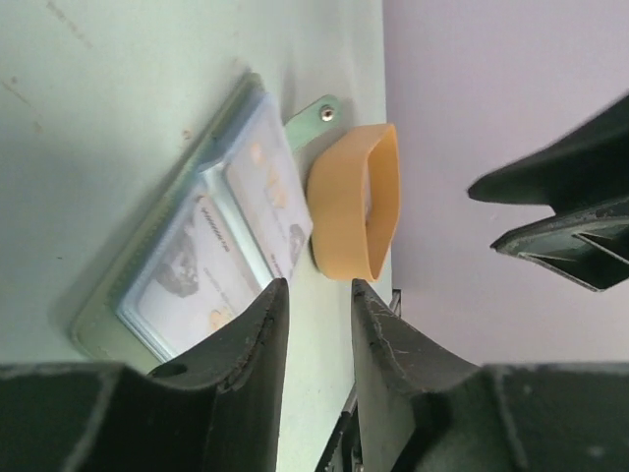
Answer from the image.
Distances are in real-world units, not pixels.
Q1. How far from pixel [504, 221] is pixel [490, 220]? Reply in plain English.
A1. Around 2.1 cm.

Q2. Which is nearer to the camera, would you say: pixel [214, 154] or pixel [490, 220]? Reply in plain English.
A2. pixel [214, 154]

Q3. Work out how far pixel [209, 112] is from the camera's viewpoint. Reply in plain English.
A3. Approximately 18.9 cm.

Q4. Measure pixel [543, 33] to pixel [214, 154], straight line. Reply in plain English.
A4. Roughly 63.2 cm.

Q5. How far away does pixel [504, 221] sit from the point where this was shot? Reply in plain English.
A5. It's 68.3 cm away.

